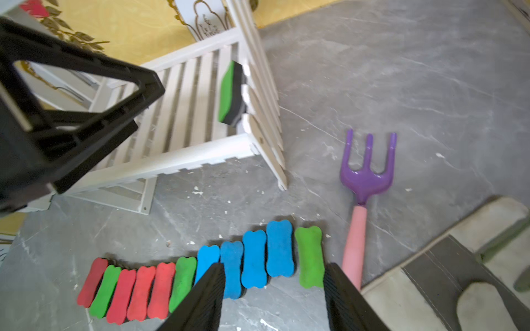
### what is distance of the green eraser at (308, 236) to the camera
Report lengths in millimeters. Number only.
259

### what is distance of the blue eraser at (280, 264) to the camera
Report lengths in millimeters. Number only.
258

### what is distance of the pink handle at (354, 250) to the camera
Report lengths in millimeters. Number only.
239

